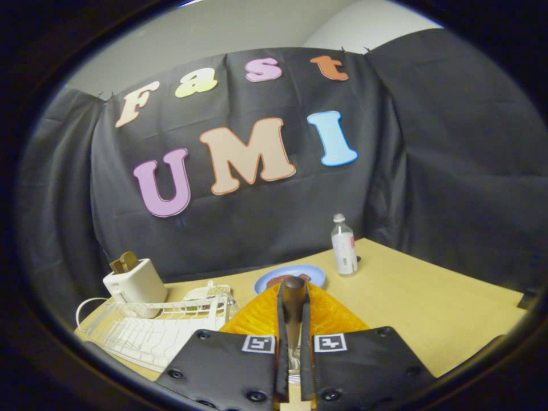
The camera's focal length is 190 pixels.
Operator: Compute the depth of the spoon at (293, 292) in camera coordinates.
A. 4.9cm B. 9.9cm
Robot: B.
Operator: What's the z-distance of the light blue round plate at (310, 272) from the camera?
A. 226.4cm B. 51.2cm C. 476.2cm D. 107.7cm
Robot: B.
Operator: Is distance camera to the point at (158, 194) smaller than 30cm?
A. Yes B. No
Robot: B.
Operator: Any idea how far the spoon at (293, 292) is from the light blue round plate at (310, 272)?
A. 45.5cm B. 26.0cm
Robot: A.
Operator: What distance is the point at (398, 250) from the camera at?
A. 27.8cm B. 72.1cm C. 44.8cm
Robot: B.
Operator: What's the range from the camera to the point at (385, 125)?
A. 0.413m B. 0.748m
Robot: B.
